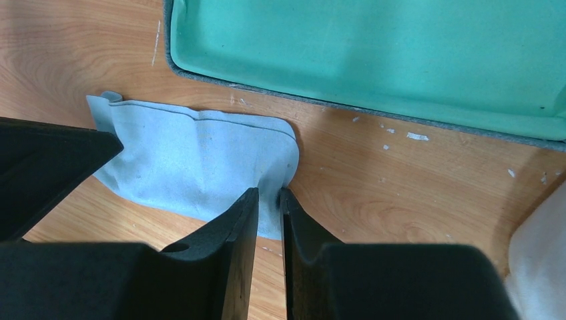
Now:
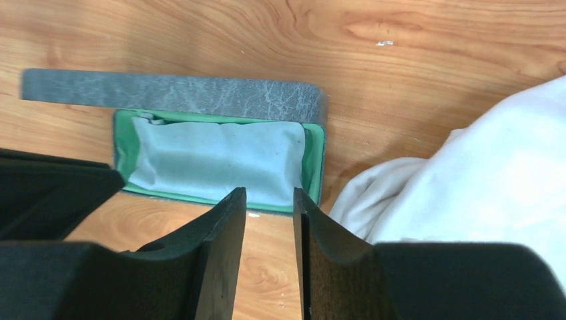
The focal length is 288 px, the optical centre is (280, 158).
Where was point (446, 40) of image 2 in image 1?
out of view
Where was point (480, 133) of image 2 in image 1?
out of view
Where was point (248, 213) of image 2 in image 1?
[407, 132]
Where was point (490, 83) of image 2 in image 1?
out of view
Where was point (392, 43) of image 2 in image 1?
out of view
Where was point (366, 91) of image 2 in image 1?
out of view
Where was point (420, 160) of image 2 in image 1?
out of view
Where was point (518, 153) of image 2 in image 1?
out of view
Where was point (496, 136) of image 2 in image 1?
out of view
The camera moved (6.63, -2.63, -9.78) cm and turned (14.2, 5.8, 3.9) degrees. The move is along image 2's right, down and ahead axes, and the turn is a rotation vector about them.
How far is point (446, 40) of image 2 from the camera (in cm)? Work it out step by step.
Match in image 1: out of view, so can't triangulate
Estimated depth ~ 17.7 cm
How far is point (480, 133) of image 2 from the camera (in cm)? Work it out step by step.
Match in image 1: out of view, so can't triangulate
Estimated depth ~ 14.5 cm
